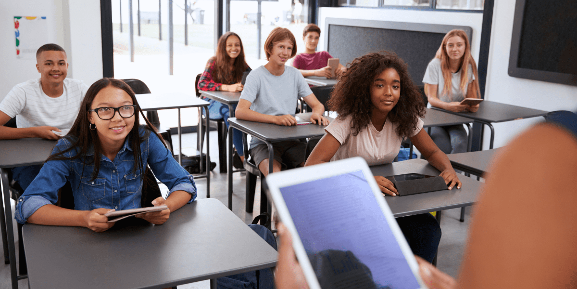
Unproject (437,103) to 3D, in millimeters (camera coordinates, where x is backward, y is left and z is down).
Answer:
(-3656, -1147, -312)

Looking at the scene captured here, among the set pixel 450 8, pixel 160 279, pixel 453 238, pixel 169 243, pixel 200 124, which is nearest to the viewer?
pixel 160 279

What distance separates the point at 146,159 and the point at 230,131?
54.2 inches

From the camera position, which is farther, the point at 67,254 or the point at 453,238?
the point at 453,238

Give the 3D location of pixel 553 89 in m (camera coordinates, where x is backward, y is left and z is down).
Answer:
(-3.90, -2.17, -0.45)

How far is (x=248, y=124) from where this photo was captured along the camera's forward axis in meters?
2.91

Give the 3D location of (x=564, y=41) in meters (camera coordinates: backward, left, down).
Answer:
(-3.76, -2.18, -0.81)

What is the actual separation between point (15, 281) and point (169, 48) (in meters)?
3.28

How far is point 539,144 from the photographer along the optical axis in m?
0.31

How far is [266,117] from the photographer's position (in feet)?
9.70

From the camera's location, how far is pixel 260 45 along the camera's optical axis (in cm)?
561

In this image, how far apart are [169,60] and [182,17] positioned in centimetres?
47

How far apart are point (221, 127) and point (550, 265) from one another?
3743 mm

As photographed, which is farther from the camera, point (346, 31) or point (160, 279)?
point (346, 31)

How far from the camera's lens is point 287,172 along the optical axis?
0.70m

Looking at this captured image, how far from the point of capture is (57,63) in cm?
283

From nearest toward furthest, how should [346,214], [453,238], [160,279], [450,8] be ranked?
[346,214] < [160,279] < [453,238] < [450,8]

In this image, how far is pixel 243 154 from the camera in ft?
10.7

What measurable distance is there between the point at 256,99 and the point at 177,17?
2.17 m

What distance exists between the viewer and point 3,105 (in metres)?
2.63

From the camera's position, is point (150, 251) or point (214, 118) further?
point (214, 118)

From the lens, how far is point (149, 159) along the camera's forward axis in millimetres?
1837

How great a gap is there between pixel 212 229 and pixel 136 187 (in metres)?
0.42
